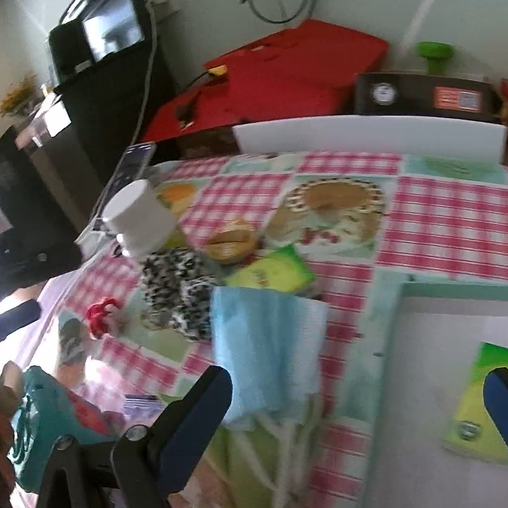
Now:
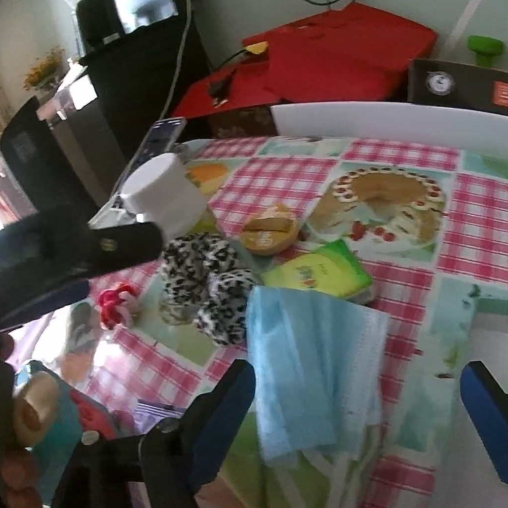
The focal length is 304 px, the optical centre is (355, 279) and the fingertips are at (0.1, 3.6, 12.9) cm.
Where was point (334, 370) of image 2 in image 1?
[281, 351]
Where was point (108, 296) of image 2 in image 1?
[95, 310]
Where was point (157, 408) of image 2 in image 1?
[143, 400]
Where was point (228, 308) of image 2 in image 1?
[198, 310]
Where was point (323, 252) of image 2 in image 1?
[275, 256]
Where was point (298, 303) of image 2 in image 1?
[251, 299]
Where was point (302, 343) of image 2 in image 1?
[254, 331]
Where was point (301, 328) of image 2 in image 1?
[253, 319]
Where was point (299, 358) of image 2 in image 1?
[252, 343]
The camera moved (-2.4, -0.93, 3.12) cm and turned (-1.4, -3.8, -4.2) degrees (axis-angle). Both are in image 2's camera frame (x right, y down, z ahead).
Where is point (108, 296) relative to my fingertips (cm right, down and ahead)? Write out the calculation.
Same point in image 1: (95, 310)
Lens distortion: too large to triangulate
Estimated depth ≈ 20.8 cm
Right of the camera ≈ -22.3 cm
Down from the camera ≈ 1.5 cm
Offset = (right, down, depth) - fingertips = (-22.3, 1.5, 20.8) - (0.1, 3.6, 12.9) = (-22.4, -2.1, 7.9) cm
Would the fingertips close on that exact spot? no
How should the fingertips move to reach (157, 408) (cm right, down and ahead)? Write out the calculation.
Same point in image 1: (143, 400)
Lens distortion: large, but it mostly cancels out here
Without the rotation = (143, 400) rotated by (1.4, 3.8, 4.2) degrees = (166, 372)
Parallax in y = 372 - 408 = -36 px
Pixels from centre = 372 - 279 = 93 px
Depth = (focal length × move down - pixels from centre × move ahead) / parallax = (304 × (-0.93) - 93 × 3.12) / (-36) = (-282.72 - 290.16) / (-36) = -572.88 / (-36) = 15.9 cm
Right of the camera ≈ -13.3 cm
Down from the camera ≈ 8.6 cm
Offset = (right, down, depth) - fingertips = (-13.3, 8.6, 15.9) - (0.1, 3.6, 12.9) = (-13.4, 5.0, 3.0) cm
Would the fingertips close on that exact spot? no
